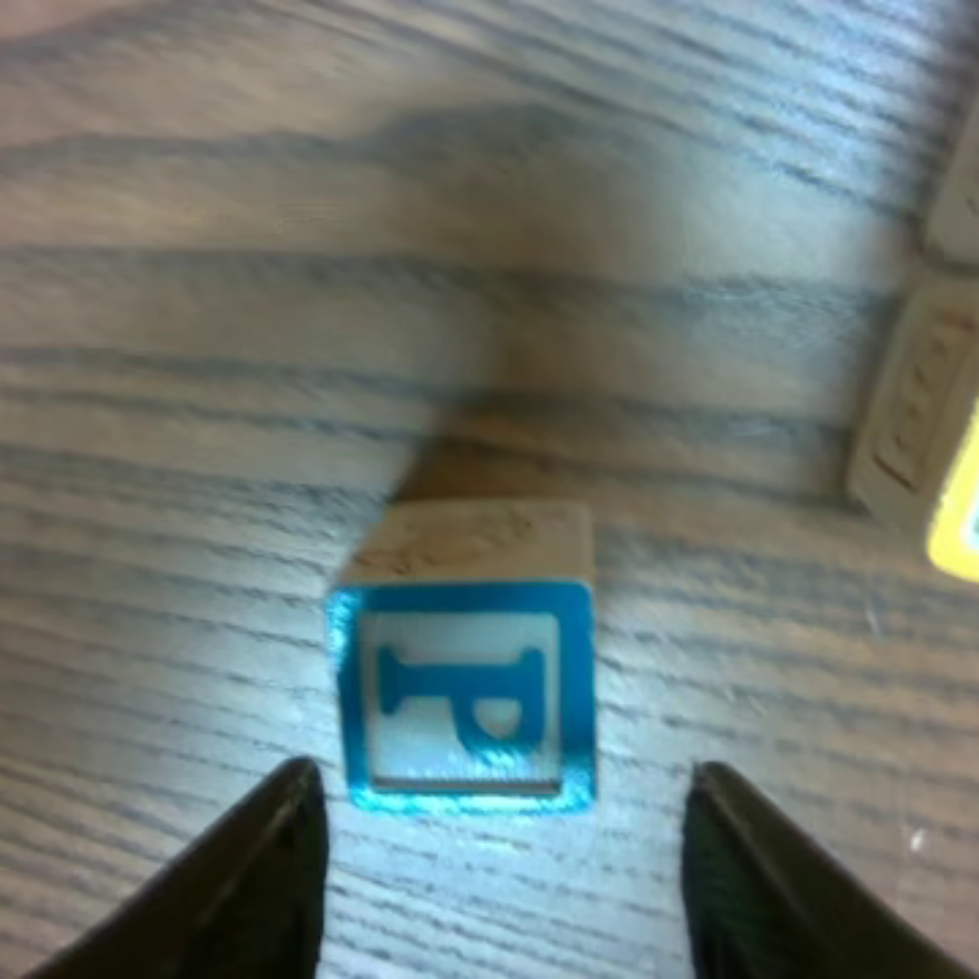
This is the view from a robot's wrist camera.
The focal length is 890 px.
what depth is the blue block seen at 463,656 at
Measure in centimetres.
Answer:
8.9 centimetres, roughly.
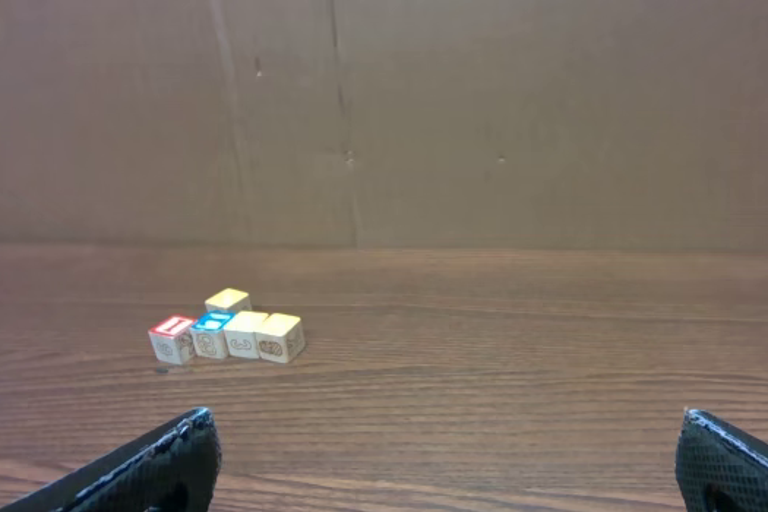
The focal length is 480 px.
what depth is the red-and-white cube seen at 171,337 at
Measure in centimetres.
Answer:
41.1 centimetres, roughly.
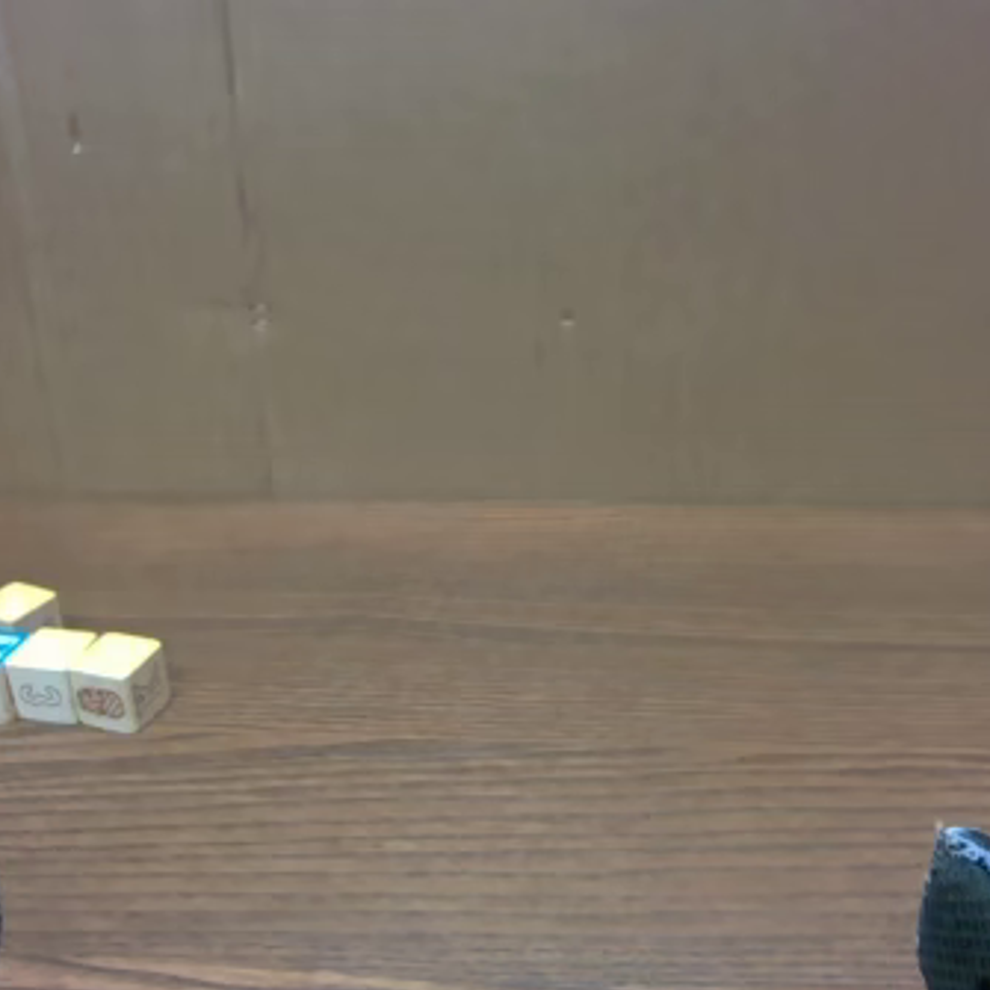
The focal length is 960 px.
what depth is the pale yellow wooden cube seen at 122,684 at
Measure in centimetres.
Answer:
40.8 centimetres, roughly.
